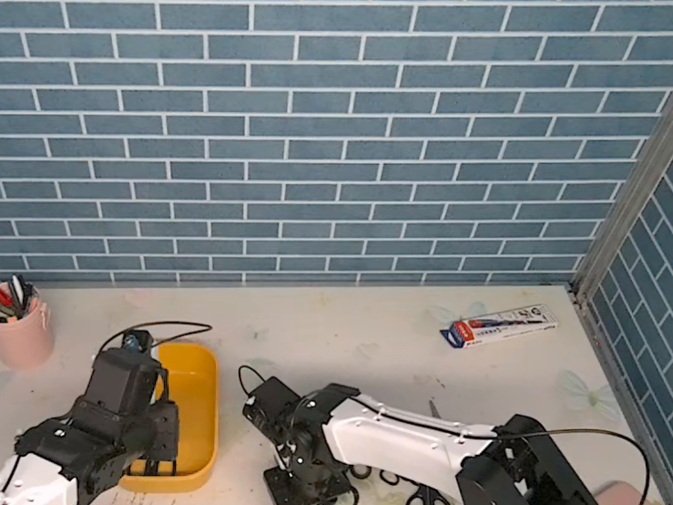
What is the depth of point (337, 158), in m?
1.068
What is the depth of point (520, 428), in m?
0.571
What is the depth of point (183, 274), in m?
1.265
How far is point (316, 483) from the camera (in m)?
0.824
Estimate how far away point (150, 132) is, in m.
1.030
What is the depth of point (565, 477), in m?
0.567
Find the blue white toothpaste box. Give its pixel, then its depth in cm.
(508, 323), 116.8 cm
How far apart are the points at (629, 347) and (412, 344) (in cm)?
37.2
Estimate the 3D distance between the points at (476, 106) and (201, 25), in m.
0.421
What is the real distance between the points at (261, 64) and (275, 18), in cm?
6.6
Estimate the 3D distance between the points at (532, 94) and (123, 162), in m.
0.626
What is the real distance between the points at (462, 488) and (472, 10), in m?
0.667
